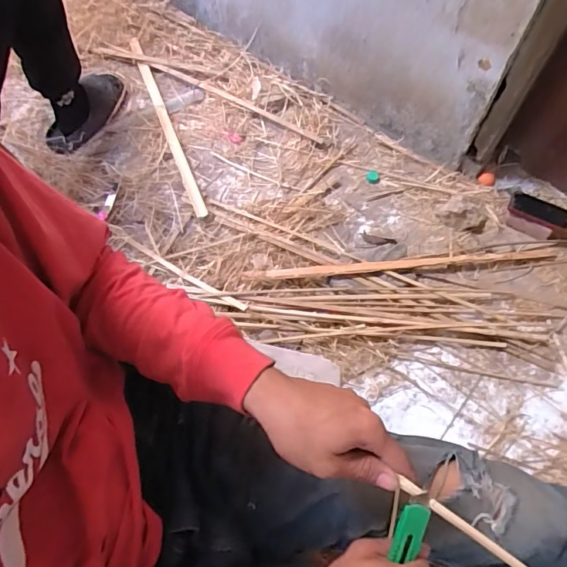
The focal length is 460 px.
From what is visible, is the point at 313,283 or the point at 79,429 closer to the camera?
the point at 79,429

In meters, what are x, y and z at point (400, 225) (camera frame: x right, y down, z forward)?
(0.282, -0.138, 1.100)

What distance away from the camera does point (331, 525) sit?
50.9 cm

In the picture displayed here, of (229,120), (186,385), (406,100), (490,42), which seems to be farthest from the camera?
(229,120)

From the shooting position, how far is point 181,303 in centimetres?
43.4

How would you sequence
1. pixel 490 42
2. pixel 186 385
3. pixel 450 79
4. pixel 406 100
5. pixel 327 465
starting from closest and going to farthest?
pixel 327 465
pixel 186 385
pixel 490 42
pixel 450 79
pixel 406 100

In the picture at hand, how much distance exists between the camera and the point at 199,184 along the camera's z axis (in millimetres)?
1162

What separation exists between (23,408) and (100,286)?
140 millimetres

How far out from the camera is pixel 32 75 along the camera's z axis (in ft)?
3.464

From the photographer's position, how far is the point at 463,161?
1.142m

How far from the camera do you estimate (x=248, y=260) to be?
1021 mm

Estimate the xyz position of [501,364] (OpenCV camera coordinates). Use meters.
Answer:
(0.448, 0.166, 0.938)

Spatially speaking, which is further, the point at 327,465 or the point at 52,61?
the point at 52,61

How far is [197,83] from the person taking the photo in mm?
1319

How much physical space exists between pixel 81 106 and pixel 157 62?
1.016 ft

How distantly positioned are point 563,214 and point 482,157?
0.227 meters

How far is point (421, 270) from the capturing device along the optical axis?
3.329 ft

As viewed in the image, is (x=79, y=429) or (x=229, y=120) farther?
(x=229, y=120)

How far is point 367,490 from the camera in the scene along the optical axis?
48.6 centimetres

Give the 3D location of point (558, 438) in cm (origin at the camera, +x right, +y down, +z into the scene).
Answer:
(52.2, 29.4, 86.7)

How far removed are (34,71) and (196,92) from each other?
0.414m

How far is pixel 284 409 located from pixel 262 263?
66.1 cm

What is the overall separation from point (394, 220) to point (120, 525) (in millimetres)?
903
